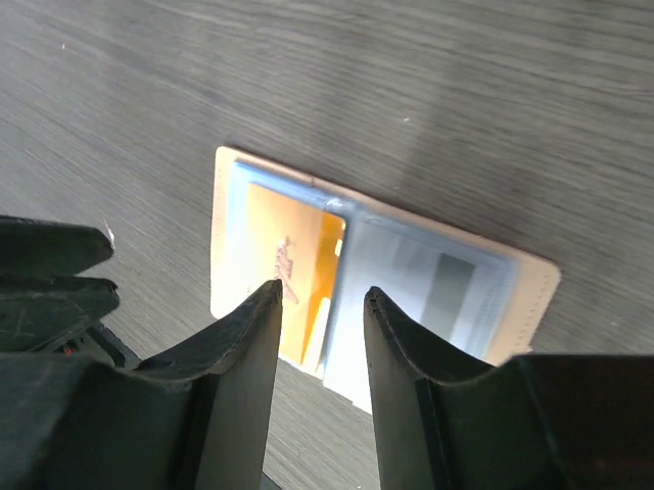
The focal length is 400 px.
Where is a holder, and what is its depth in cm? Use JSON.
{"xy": [535, 288], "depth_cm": 13.7}
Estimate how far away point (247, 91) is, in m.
0.182
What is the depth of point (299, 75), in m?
0.164
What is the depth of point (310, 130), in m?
0.170
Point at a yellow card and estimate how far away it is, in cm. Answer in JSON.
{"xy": [291, 245], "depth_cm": 18.7}
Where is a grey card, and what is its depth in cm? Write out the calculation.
Location: (434, 286)
Opposite edges: (430, 291), (462, 301)
Size in pixels = sqrt((462 - 430)^2 + (301 - 291)^2) = 34 px
True size ≈ 1.3 cm
Depth = focal length * true size / size in pixels = 400 * 1.3 / 34 = 15.3 cm
